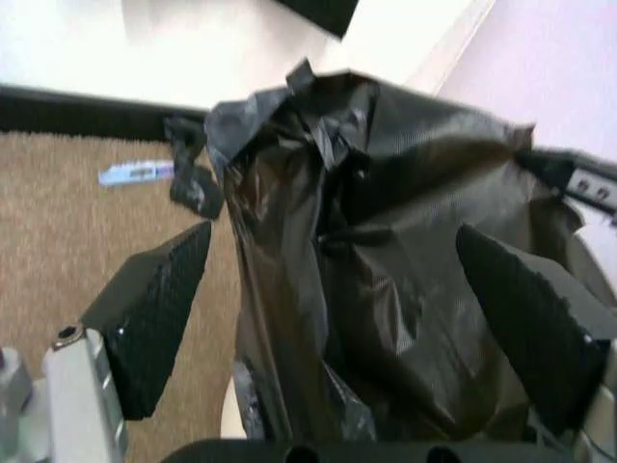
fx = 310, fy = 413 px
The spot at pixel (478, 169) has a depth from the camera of 220 millimetres.
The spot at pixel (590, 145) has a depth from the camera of 498 millimetres.
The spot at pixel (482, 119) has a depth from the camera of 223 millimetres.
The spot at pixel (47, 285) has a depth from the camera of 342 millimetres.
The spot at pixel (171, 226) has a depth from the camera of 445 millimetres.
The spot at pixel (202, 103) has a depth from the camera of 499 millimetres.
